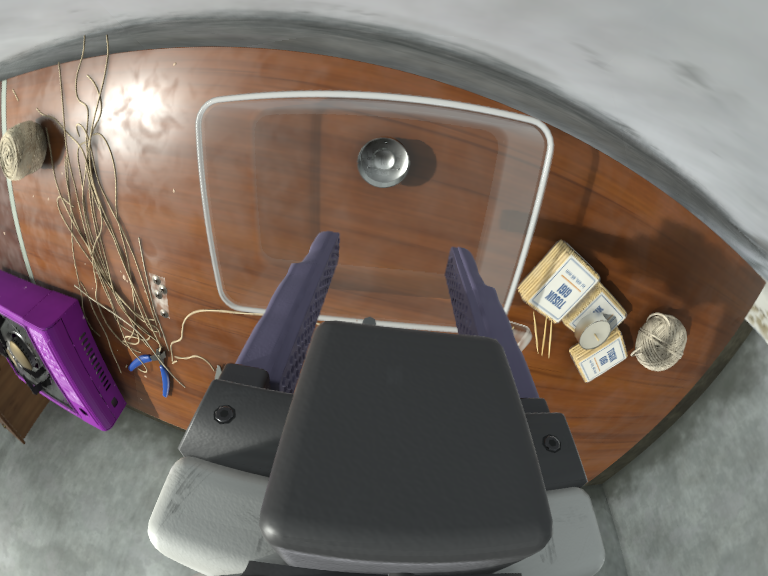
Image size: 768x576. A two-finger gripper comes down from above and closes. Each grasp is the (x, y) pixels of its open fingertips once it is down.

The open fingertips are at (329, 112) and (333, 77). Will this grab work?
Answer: Yes

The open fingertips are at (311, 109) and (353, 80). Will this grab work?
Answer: No

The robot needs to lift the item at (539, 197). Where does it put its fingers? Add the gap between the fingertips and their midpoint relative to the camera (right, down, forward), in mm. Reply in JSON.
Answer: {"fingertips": [[372, 116], [375, 76]], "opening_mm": 28, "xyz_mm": [-7, -124, 186]}

